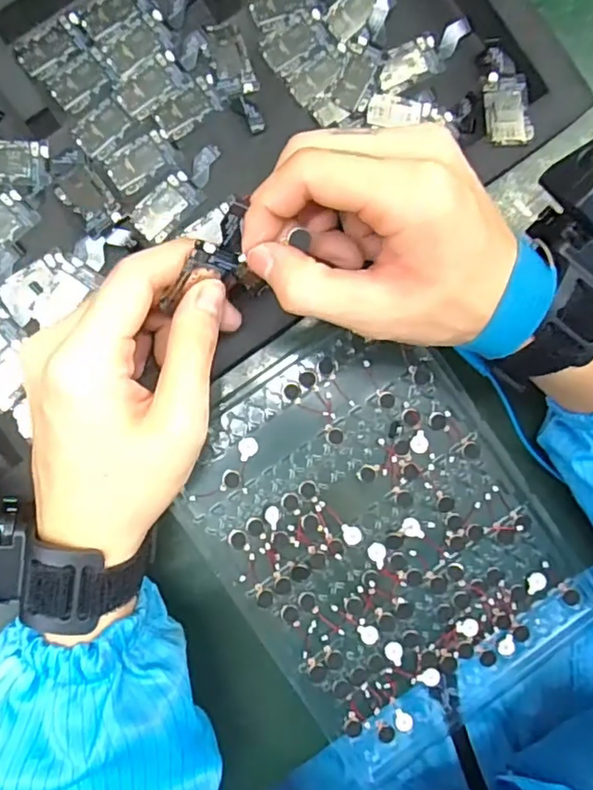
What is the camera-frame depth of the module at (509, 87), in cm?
30.0
